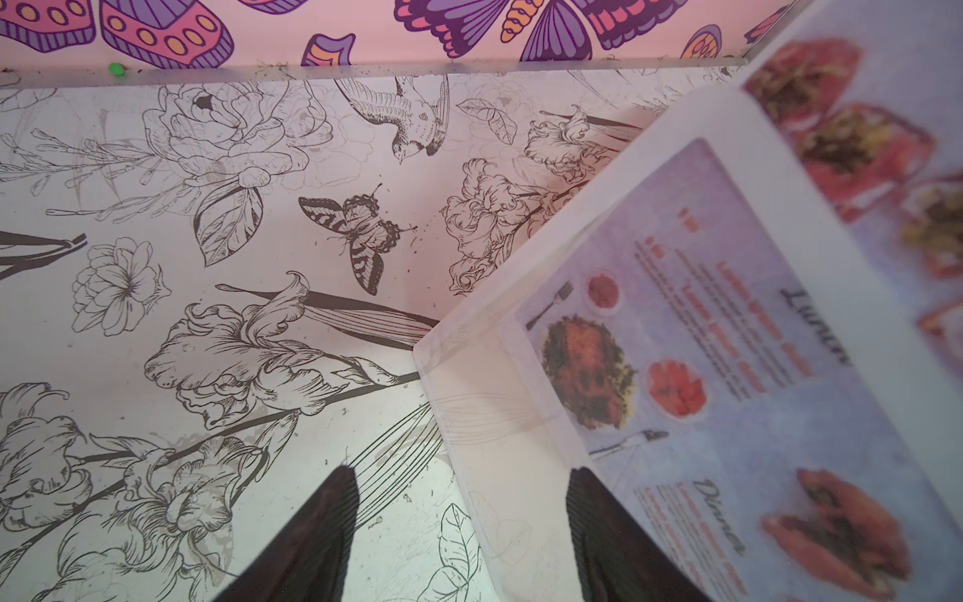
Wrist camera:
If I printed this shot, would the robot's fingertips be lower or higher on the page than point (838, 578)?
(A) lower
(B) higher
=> (B) higher
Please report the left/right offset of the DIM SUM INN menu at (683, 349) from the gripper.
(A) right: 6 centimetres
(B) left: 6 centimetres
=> (A) right: 6 centimetres
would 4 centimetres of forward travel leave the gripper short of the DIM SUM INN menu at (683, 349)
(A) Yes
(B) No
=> (B) No
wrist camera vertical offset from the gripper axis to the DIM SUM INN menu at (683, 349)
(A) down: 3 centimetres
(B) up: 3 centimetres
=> (B) up: 3 centimetres
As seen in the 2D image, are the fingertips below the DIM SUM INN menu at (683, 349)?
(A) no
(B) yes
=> (B) yes
